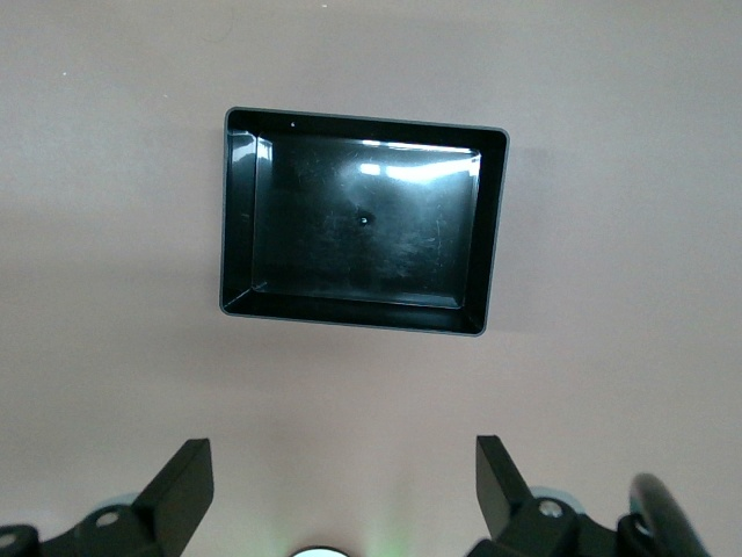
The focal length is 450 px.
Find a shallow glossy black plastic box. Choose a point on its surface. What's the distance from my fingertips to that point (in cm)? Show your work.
Where the fingertips would meet: at (344, 443), depth: about 16.4 cm
Shallow glossy black plastic box: at (362, 219), depth: about 61.9 cm
Ahead = object depth - fingertip depth = 61.9 - 16.4 = 45.5 cm
Right of the fingertips: about -0.5 cm
Down from the fingertips: about -14.3 cm
Straight-line distance = sqrt(ahead^2 + right^2 + down^2) = sqrt(45.5^2 + (-0.5)^2 + (-14.3)^2) = 47.7 cm
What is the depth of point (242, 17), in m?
0.58
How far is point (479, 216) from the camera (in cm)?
59.5
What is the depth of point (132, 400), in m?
0.68
